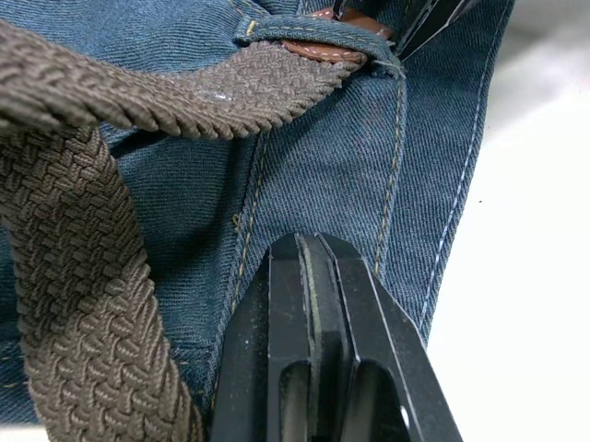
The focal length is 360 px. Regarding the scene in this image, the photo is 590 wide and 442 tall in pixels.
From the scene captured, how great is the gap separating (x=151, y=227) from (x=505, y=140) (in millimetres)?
124

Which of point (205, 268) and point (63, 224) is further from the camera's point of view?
point (205, 268)

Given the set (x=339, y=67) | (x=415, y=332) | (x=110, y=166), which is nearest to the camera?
(x=415, y=332)

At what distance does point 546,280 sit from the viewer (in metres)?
0.116

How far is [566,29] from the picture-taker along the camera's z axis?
0.504 ft

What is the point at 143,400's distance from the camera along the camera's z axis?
64 millimetres

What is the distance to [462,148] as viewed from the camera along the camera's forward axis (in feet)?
0.372

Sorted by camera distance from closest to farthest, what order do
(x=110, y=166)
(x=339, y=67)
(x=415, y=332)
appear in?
(x=415, y=332) < (x=110, y=166) < (x=339, y=67)

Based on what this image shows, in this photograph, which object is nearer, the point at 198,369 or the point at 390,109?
the point at 198,369

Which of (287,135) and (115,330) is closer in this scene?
(115,330)

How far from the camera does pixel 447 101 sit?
0.391ft

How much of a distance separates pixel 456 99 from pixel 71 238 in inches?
4.68

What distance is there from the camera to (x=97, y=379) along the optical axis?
6.4 centimetres

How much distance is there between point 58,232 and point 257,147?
0.051 m

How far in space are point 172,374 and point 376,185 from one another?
0.068 m

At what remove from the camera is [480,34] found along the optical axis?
129mm

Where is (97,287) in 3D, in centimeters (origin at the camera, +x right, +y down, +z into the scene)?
(-3.8, 1.4, 7.1)

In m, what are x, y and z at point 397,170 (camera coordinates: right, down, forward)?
(0.030, -0.013, 0.102)

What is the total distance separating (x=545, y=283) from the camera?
11.6 cm

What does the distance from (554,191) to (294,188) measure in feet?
0.319

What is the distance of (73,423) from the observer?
0.201 feet

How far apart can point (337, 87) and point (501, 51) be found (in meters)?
0.089

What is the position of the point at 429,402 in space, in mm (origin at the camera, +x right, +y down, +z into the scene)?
(20, 27, 52)
